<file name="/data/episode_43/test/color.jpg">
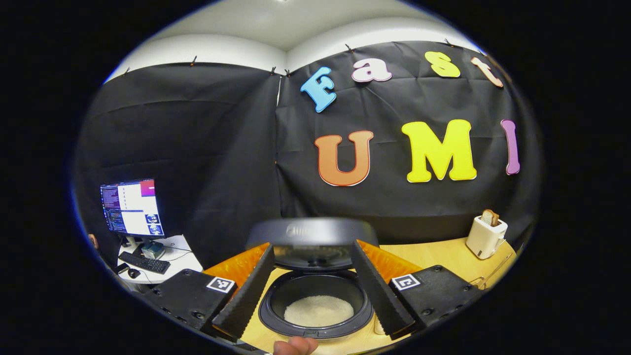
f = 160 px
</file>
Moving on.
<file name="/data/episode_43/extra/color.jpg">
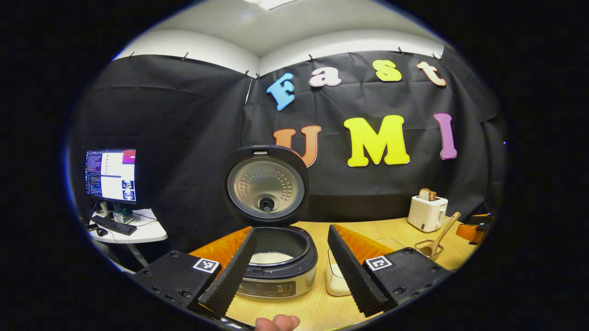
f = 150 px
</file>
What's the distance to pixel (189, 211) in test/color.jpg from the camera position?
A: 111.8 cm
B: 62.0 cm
B
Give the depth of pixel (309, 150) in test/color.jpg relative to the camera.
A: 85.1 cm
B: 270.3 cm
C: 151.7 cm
A
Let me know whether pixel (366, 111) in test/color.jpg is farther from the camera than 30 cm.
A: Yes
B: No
A
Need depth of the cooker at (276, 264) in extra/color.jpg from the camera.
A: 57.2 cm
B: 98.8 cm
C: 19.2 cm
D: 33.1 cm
C
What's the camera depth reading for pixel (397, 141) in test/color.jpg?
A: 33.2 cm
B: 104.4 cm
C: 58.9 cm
C
